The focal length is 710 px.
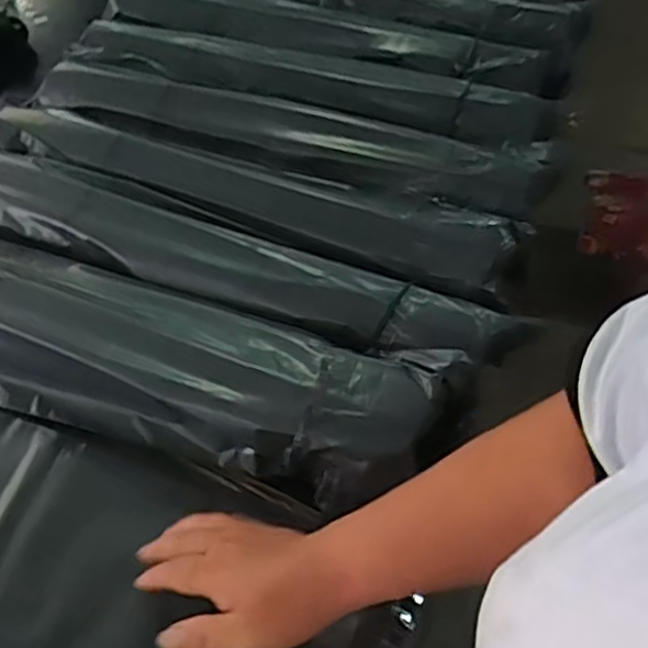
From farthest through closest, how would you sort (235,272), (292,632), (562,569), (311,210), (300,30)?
(300,30) > (311,210) > (235,272) > (292,632) > (562,569)

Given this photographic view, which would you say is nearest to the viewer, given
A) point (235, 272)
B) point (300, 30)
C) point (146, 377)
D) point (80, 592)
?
point (80, 592)

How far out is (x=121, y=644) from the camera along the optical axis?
0.508m

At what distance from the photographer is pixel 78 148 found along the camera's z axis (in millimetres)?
816

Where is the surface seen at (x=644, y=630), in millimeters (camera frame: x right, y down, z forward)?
(106, 102, 239)

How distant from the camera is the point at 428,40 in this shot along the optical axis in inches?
50.09

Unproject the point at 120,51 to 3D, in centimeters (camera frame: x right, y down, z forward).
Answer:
(-28.7, -38.3, 98.3)

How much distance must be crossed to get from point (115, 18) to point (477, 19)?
76.7 centimetres

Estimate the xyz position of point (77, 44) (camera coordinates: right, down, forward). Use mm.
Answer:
(-345, -391, 977)

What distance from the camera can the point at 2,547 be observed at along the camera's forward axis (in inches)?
22.93

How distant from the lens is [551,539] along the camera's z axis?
29.8 cm

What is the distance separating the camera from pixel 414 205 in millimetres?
818

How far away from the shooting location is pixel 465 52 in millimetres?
1235

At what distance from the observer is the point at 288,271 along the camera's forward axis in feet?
2.324

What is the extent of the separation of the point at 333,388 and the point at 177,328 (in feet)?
0.515

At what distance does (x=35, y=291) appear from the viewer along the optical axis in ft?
2.167

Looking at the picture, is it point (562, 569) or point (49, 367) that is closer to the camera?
point (562, 569)

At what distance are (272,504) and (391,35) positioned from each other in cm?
88.2

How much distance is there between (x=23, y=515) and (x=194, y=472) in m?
0.153

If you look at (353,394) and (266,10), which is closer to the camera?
(353,394)

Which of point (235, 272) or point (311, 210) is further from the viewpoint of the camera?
point (311, 210)

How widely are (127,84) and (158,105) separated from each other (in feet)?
0.251

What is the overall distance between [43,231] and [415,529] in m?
0.513
